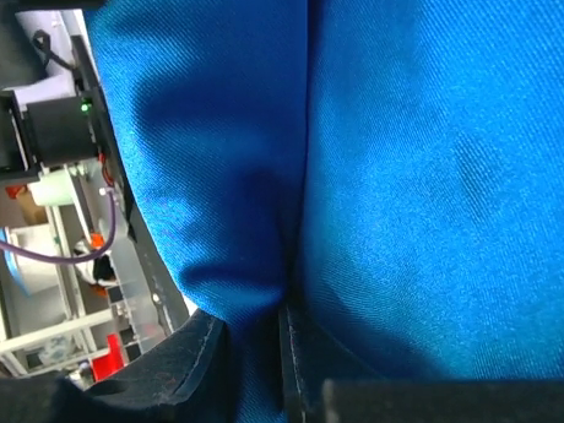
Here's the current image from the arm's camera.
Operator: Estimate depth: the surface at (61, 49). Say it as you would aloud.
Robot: Five hundred fifteen millimetres.
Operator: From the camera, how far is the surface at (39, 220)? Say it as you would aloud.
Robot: Two thousand fifty-three millimetres.
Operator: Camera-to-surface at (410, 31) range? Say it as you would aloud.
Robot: Eighty-two millimetres.
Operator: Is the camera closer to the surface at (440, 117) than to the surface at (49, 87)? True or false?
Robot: True.
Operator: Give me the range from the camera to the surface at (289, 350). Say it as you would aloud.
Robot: Ninety millimetres.
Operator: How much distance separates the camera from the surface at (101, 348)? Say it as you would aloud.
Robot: One thousand nine hundred eight millimetres.
